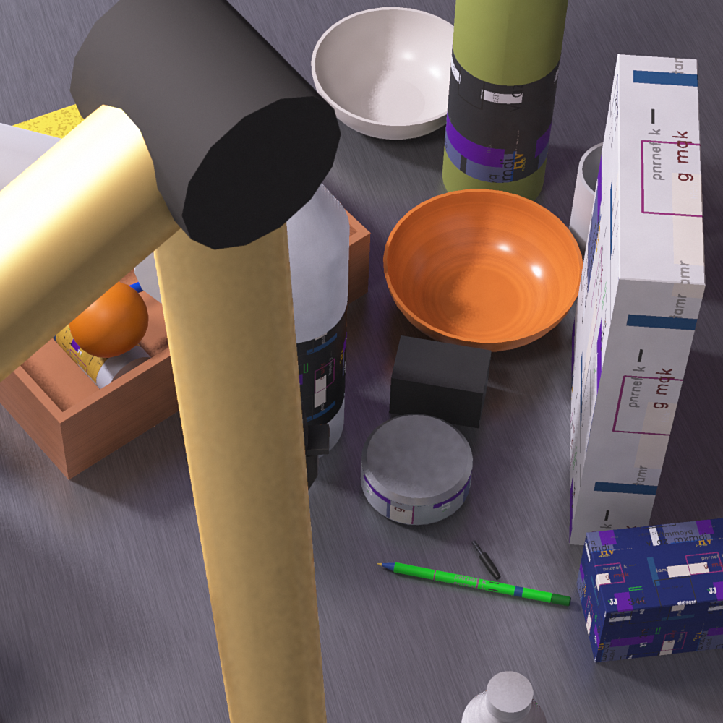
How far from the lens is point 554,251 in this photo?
1770mm

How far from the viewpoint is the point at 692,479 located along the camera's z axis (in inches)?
65.73

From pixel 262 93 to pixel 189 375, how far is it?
0.190 meters

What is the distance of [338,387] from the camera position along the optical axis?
1625 mm

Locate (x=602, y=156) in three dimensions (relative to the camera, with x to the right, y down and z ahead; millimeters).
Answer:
(177, -150, 1572)

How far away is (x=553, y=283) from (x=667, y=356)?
334 mm

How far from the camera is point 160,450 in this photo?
167.5 cm

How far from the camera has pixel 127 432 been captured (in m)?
1.668

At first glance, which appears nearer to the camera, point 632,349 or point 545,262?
point 632,349

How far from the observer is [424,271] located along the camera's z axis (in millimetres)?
1778

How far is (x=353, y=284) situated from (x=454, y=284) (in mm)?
88

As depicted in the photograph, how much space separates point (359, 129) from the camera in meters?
1.842

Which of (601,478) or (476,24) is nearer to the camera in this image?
(601,478)

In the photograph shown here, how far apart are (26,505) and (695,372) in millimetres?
543

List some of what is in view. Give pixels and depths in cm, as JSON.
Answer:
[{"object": "box", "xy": [636, 294], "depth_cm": 138.9}, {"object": "can", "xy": [416, 469], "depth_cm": 162.7}]

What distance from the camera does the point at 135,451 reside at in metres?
1.673

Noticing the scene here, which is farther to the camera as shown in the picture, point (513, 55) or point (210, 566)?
point (513, 55)

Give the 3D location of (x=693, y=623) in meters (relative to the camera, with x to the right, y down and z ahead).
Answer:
(0.239, 0.188, 1.542)
